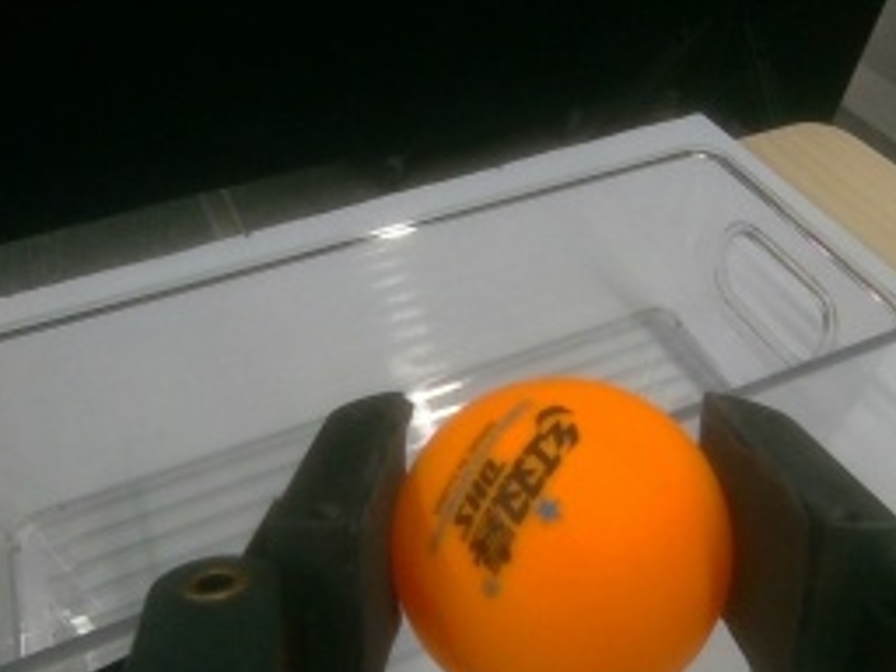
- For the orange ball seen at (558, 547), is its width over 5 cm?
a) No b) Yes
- a
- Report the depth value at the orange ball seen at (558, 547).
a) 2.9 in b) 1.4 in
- a
